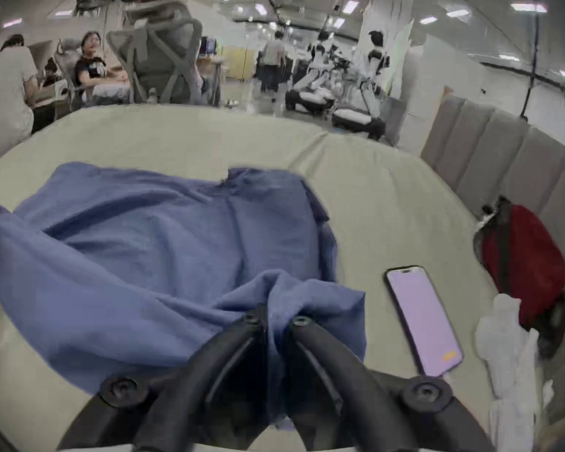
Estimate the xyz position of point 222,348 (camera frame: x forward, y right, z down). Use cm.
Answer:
(6.9, -2.3, 4.8)

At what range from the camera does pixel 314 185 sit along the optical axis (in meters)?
0.407

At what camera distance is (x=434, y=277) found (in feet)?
0.885

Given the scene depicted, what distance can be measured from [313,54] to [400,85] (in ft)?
4.701

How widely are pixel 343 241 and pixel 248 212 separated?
14.5 cm

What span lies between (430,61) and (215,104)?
2629 mm

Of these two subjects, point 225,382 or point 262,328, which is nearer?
point 225,382

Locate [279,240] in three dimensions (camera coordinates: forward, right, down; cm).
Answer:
(23.3, -0.3, 1.6)

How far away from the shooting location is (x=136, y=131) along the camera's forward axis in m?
0.500

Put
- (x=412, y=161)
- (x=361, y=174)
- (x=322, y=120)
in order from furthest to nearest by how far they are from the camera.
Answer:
(x=322, y=120) > (x=412, y=161) > (x=361, y=174)

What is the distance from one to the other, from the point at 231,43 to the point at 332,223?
7695 millimetres

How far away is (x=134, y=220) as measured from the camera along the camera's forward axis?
0.246m

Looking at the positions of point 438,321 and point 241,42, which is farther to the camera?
point 241,42

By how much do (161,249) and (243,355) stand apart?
20.1cm

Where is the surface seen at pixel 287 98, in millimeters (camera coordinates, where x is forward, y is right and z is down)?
(2994, 94, -2094)

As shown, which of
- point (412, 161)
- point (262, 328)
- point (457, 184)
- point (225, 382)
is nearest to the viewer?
point (225, 382)

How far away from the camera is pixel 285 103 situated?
10.044 feet

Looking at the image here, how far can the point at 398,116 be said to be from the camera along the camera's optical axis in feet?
7.904

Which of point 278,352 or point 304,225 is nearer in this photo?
point 278,352

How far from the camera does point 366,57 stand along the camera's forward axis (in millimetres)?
1832

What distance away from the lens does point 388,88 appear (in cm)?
237.9

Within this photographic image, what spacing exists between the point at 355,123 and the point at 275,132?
6.941 feet

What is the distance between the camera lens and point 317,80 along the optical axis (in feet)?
9.517
